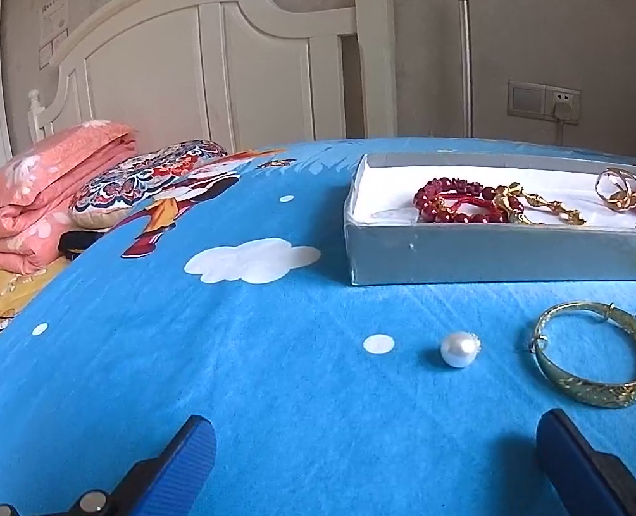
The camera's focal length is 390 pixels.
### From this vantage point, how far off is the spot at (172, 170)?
Somewhere near 690 millimeters.

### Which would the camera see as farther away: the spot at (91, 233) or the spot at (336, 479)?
The spot at (91, 233) is farther.

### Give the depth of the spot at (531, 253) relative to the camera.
It's roughly 171 millimeters from the lens.

